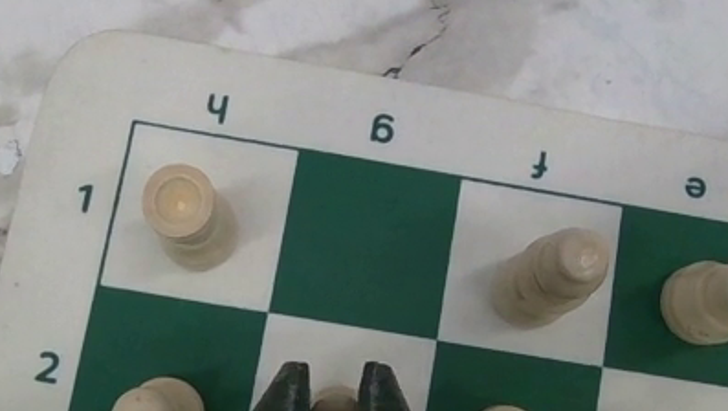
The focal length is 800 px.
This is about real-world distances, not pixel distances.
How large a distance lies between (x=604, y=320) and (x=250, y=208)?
82 millimetres

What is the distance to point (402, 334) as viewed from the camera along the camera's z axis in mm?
171

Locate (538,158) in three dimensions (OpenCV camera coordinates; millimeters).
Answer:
(40, -10, 183)

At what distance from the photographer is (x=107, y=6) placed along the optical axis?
18.8 cm

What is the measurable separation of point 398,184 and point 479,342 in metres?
0.039

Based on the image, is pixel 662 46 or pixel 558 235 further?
pixel 662 46

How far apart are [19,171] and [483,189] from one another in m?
0.103

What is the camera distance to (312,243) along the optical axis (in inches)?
6.92

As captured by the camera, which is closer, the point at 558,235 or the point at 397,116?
the point at 558,235

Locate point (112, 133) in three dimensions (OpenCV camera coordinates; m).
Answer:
(-0.056, -0.016, 0.180)

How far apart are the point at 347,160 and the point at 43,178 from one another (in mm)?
67

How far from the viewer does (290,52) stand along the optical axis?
0.187 m

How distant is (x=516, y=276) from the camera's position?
159mm

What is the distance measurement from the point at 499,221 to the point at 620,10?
61 millimetres

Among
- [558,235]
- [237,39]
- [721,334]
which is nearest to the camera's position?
[558,235]

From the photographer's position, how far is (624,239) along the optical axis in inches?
7.03

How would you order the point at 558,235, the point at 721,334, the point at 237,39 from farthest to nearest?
the point at 237,39
the point at 721,334
the point at 558,235

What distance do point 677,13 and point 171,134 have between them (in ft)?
0.404

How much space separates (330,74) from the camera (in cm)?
18.6

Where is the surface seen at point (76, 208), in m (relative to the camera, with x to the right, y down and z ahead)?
(-0.063, 0.001, 0.176)

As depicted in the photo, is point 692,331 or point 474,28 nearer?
point 692,331

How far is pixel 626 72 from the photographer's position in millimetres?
190

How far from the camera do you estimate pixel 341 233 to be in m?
0.176
